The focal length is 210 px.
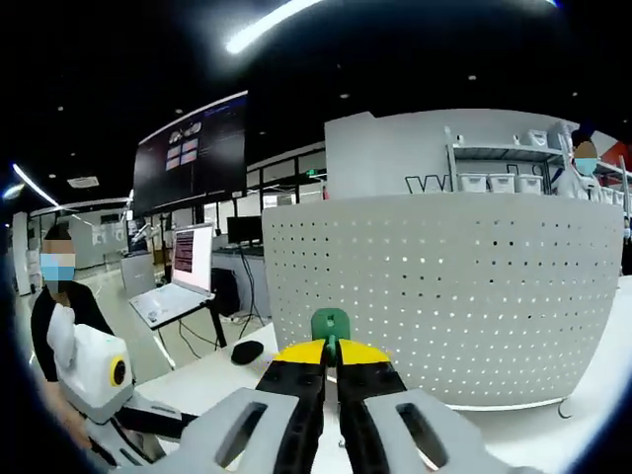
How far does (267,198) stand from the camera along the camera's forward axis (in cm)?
447.0

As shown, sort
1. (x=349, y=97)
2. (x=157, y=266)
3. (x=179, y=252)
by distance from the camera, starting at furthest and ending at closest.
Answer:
(x=157, y=266) > (x=349, y=97) > (x=179, y=252)

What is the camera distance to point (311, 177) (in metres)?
3.830

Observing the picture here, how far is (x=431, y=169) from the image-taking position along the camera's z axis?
92.40 inches

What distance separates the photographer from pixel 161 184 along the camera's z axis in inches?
21.32

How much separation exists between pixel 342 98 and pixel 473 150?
5.790 feet

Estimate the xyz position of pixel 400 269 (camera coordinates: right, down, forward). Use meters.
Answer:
(0.103, 0.037, 0.283)

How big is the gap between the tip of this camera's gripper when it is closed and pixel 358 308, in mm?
211

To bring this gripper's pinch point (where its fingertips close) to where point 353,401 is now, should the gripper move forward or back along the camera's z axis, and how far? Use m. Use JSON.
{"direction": "back", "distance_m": 0.074}

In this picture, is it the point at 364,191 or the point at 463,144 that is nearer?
the point at 463,144

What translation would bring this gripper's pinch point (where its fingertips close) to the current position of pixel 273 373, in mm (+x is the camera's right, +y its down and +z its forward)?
(-32, -5, -61)

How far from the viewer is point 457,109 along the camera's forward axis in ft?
6.474

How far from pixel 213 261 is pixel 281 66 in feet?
8.839

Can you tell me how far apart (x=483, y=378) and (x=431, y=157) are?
2710 mm

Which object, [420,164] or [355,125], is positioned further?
[355,125]

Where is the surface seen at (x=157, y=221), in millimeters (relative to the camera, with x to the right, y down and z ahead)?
(-3546, -438, 3251)

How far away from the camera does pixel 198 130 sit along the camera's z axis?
50.7 centimetres

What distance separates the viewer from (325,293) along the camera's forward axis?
363mm

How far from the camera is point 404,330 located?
28.8 cm

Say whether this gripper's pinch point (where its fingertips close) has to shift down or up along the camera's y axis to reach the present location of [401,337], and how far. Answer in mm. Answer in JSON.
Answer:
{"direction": "down", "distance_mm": 94}

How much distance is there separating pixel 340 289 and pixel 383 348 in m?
0.127

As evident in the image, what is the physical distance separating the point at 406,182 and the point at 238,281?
8.246ft

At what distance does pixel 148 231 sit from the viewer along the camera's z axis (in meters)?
3.151

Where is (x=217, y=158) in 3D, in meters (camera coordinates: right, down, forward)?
(-0.322, -0.246, 0.512)

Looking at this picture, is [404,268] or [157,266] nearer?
[404,268]

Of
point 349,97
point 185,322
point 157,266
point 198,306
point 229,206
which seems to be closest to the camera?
point 198,306

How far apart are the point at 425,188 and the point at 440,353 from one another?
257.8 centimetres
